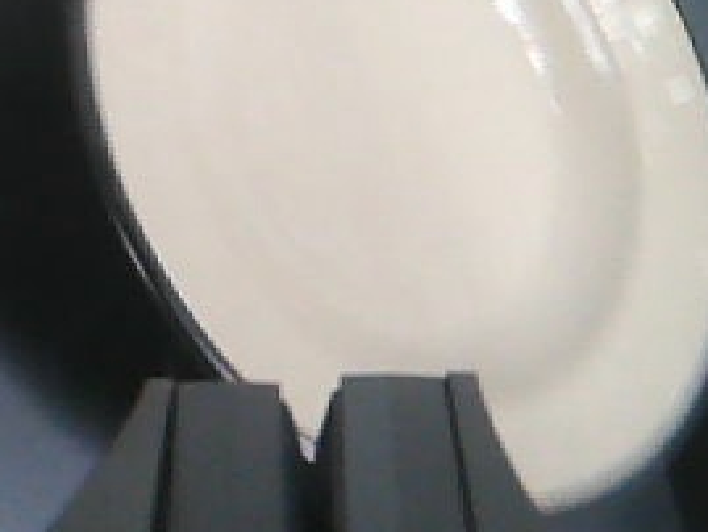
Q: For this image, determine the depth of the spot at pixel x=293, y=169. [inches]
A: roughly 12.6in
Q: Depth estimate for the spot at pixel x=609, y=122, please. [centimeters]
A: roughly 37.9cm
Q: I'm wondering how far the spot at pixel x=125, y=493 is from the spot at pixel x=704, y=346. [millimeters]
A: roughly 294mm
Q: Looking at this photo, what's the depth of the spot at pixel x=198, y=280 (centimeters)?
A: roughly 26.9cm
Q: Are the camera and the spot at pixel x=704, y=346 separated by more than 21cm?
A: yes
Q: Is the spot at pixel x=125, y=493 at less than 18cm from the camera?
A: yes
